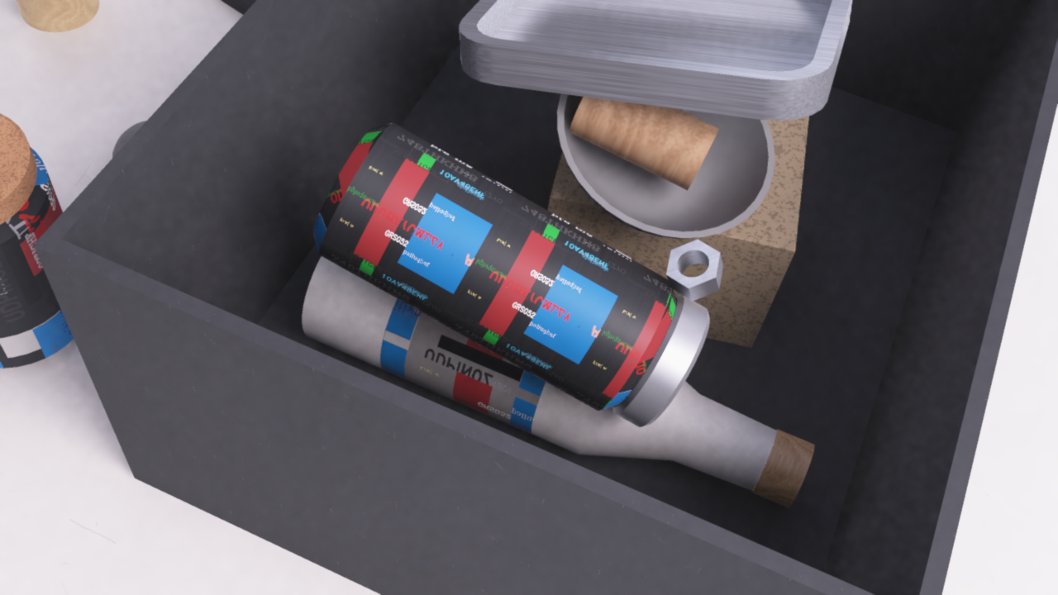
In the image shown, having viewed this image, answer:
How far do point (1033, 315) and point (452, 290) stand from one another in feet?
1.123

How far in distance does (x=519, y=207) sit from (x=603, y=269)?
0.132 ft

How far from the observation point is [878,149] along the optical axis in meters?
0.665

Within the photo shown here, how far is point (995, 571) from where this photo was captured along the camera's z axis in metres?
0.522

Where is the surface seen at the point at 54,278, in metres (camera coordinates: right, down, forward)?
(-0.159, -0.006, 0.386)

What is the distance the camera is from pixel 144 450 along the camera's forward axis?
0.479 m

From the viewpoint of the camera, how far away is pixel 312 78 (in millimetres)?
509

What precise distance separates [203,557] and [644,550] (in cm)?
22.6

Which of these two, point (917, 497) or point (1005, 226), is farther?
point (1005, 226)

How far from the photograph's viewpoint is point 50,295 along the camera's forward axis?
0.511 m

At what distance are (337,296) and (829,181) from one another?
0.966 ft

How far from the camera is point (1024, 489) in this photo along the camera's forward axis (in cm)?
54.8

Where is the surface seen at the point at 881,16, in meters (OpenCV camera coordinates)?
(0.196, -0.156, 0.642)

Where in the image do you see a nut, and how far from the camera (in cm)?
(693, 257), 45.1 cm

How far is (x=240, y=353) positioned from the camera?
0.369 meters

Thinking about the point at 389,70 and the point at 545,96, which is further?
the point at 545,96

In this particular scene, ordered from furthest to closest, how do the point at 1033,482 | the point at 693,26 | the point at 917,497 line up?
the point at 1033,482, the point at 693,26, the point at 917,497

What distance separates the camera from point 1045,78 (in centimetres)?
46.7
